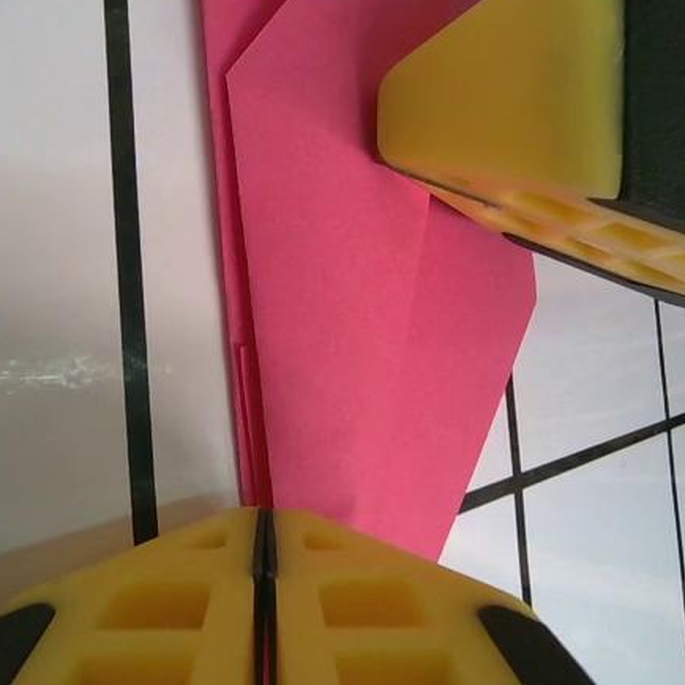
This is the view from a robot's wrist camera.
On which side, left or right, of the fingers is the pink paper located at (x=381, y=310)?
right
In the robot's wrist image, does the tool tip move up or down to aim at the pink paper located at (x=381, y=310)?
up
